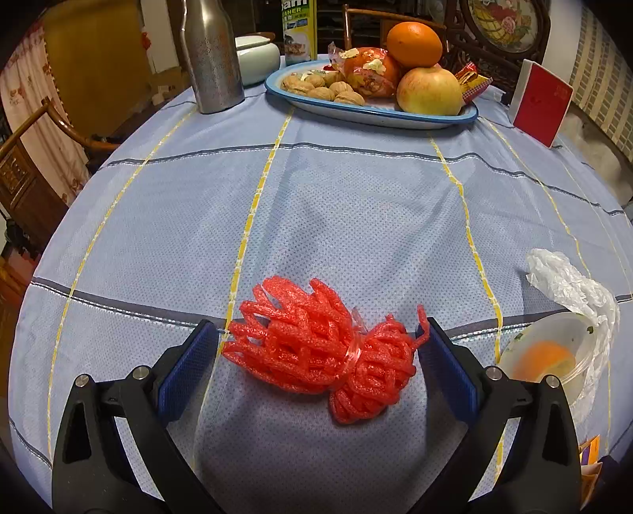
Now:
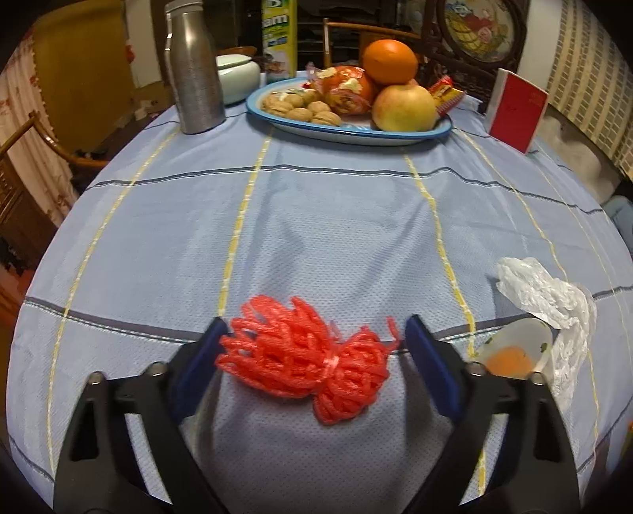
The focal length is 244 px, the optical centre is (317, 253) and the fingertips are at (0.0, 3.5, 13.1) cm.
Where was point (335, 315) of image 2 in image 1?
[357, 302]
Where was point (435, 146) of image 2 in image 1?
[461, 133]
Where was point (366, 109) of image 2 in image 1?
[390, 92]
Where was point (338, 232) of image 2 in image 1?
[362, 213]
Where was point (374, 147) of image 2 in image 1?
[398, 129]
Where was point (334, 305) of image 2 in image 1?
[356, 291]
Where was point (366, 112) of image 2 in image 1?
[390, 95]
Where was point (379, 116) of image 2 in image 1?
[403, 99]
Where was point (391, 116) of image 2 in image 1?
[417, 98]
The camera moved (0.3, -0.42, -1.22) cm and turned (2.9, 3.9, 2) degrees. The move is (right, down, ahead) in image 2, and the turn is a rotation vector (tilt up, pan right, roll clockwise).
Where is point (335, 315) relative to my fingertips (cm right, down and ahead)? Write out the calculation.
In image 1: (357, 302)
Lens distortion: small
Without the rotation = (357, 302) rotated by (-2.9, -3.9, -2) degrees = (342, 313)
Disparity in x = 342 - 335 = 7 px, too small to triangulate
Depth ≈ 13.3 cm
Right of the camera = (x - centre x) * depth / focal length = (335 - 317) * 13.3 / 244 = 1.0 cm
Down from the camera = (y - centre y) * depth / focal length = (315 - 253) * 13.3 / 244 = 3.4 cm
Offset = (right, down, depth) - fingertips = (1.0, 3.4, 13.3) - (0.0, 3.5, 13.1) = (1.0, -0.1, 0.2) cm
Would closing now pinch that exact spot? yes
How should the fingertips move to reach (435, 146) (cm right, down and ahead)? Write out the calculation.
In image 1: (461, 133)
Lens distortion: too large to triangulate
Depth ≈ 25.4 cm
Right of the camera ≈ 14.6 cm
Down from the camera ≈ -13.1 cm
Offset = (right, down, depth) - fingertips = (14.6, -13.1, 25.4) - (0.0, 3.5, 13.1) = (14.6, -16.6, 12.3) cm
Would closing now pinch that exact spot? no
